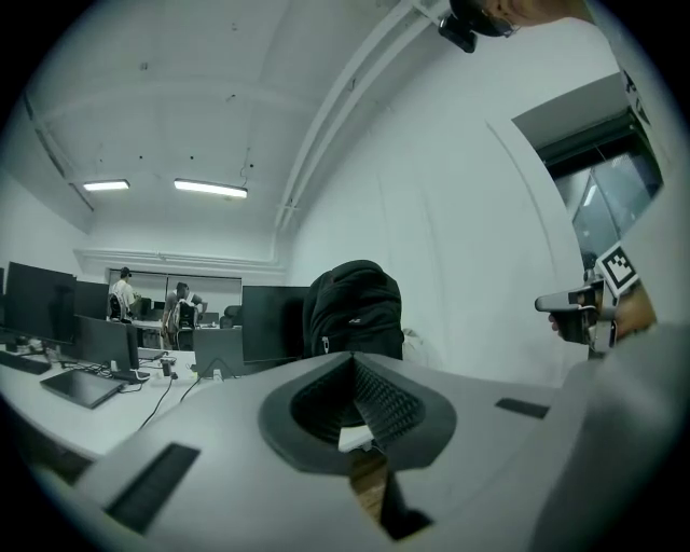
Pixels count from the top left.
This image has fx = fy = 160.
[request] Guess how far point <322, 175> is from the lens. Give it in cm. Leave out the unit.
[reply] 216.2
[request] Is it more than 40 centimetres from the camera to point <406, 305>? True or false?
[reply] true
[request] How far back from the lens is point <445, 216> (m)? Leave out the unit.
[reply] 0.690
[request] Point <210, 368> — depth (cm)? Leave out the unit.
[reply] 57.9
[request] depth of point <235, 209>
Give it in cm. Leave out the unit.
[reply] 277.0
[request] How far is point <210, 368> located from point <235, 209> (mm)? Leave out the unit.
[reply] 3219
